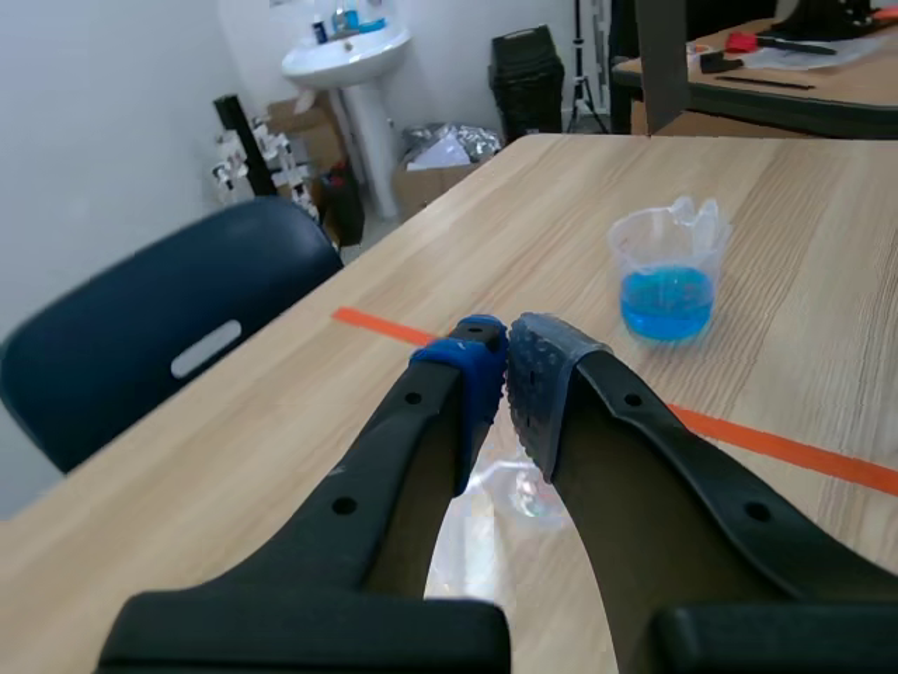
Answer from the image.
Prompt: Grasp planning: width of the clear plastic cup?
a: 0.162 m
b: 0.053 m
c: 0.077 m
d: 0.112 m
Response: c

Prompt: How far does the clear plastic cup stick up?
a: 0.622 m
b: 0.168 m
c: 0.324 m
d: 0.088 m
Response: d

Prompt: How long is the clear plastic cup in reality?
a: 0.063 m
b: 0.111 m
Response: b

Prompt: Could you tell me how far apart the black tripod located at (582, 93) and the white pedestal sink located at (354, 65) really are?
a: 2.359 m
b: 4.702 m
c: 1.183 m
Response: c

